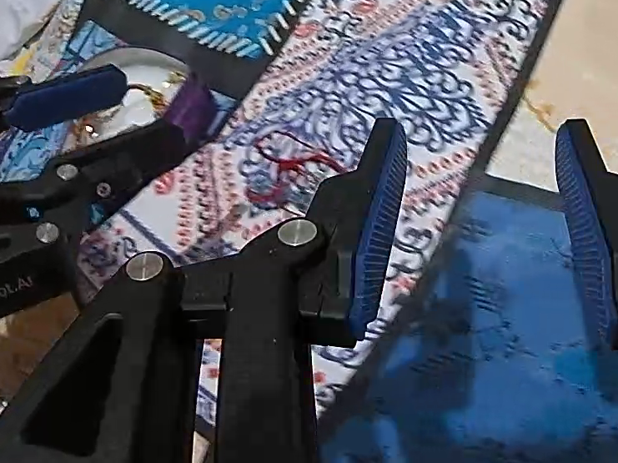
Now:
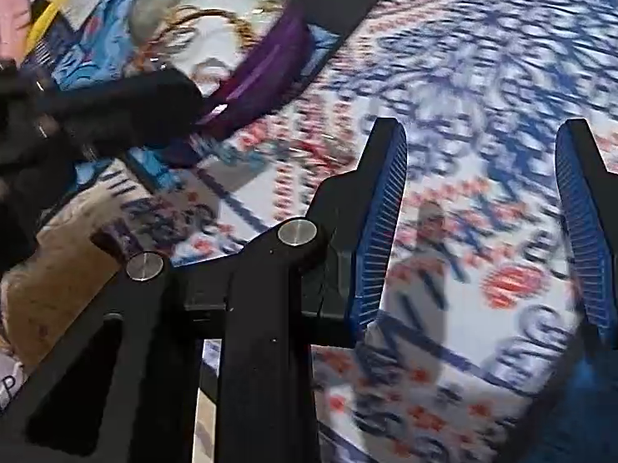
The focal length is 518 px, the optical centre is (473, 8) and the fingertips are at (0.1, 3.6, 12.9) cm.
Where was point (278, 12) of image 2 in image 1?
[182, 83]
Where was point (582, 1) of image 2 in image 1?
[409, 55]
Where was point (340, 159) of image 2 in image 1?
[223, 196]
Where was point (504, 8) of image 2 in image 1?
[348, 67]
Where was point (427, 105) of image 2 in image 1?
[286, 150]
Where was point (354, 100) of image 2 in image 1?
[234, 149]
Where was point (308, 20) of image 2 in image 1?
[210, 87]
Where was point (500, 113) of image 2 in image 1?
[341, 153]
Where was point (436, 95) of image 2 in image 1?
[293, 141]
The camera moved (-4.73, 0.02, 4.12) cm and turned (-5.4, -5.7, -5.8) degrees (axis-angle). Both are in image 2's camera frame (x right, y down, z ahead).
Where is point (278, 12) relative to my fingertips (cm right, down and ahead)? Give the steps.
In image 1: (182, 83)
Lens distortion: too large to triangulate
Estimated depth: about 21.8 cm
Right of the camera: about -8.6 cm
Down from the camera: about 0.1 cm
From the fingertips = (right, down, depth) - fingertips = (-8.6, 0.1, 21.8) - (0.1, 3.6, 12.9) = (-8.7, -3.5, 8.9) cm
Would closing now pinch that exact spot? no
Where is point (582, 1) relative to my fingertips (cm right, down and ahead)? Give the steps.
In image 1: (409, 55)
Lens distortion: small
Corrected for the turn = (409, 55) rotated by (5.4, 5.7, 5.8) degrees = (459, 2)
Shift in x = 459 - 582 = -123 px
Pixels from centre = 459 - 473 = -14 px
Depth = (focal length * move right - pixels from centre * move ahead) / shift = (518 * (-4.73) - (-14) * 4.12) / (-123) = (-2450.14 - (-57.68)) / (-123) = -2392.46 / (-123) = 19.5 cm
Right of the camera = (x - centre x) * depth / focal length = (582 - 473) * 19.5 / 518 = 4.1 cm
Down from the camera = (y - centre y) * depth / focal length = (1 - 8) * 19.5 / 518 = -0.3 cm
From the fingertips = (right, down, depth) - fingertips = (4.1, -0.3, 19.5) - (0.1, 3.6, 12.9) = (4.0, -3.9, 6.6) cm
Would closing now pinch that exact spot? no
